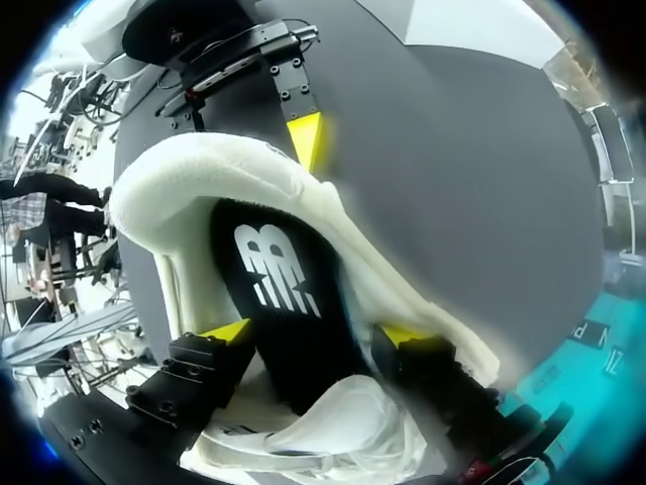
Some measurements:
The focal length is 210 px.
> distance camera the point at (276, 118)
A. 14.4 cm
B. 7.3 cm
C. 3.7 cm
A
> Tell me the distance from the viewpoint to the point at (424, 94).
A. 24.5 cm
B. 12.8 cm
B
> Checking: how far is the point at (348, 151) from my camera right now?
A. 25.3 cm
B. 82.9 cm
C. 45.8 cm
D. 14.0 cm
D
